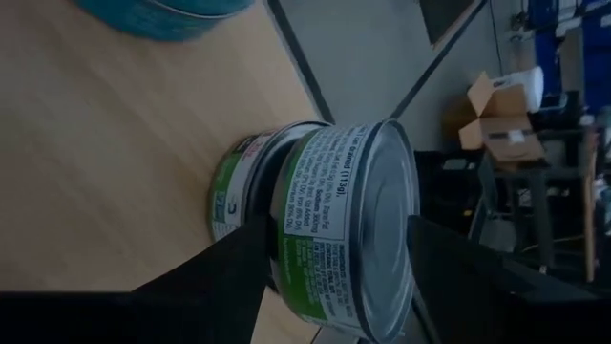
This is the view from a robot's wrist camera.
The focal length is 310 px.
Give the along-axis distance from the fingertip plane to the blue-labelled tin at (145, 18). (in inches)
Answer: 0.8 in
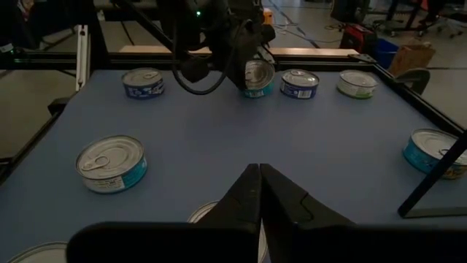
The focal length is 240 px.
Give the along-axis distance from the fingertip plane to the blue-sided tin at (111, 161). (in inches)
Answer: 7.3 in
